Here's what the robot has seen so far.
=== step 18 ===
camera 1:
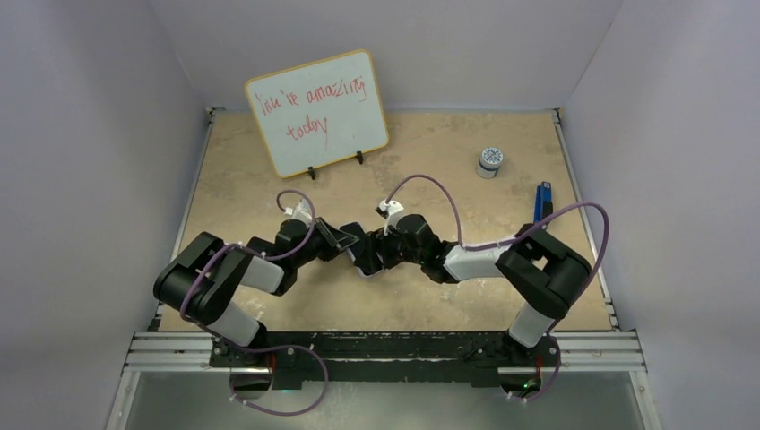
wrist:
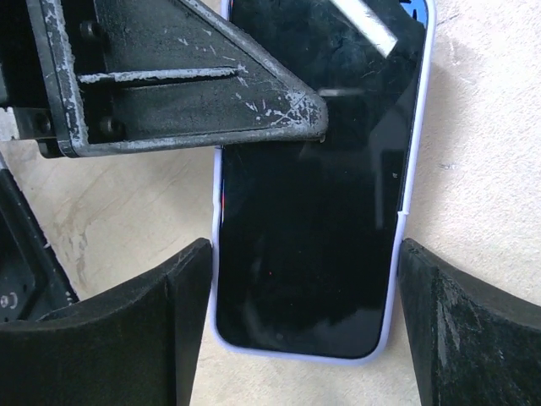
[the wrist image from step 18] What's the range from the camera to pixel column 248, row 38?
0.123 m
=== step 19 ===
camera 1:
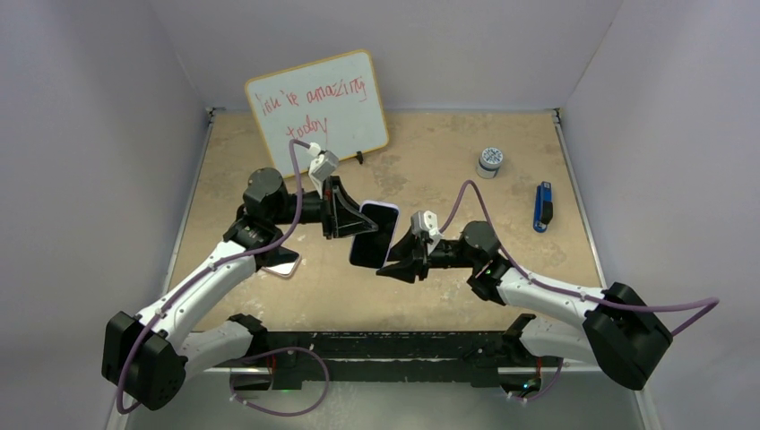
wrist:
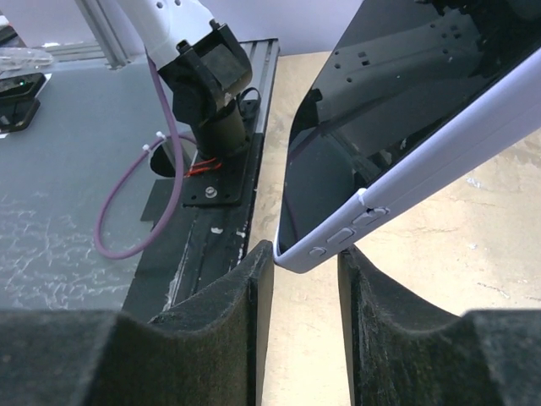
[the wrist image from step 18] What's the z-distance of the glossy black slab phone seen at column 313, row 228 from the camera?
0.142 m
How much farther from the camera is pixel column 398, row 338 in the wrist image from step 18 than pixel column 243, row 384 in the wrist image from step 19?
0.073 m
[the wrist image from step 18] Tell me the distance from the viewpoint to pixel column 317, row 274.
0.145 m
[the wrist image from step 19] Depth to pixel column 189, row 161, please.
0.489 m
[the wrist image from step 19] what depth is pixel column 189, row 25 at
0.366 m
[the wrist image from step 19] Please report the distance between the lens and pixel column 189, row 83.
0.376 m
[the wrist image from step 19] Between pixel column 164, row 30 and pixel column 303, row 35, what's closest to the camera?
Pixel column 164, row 30
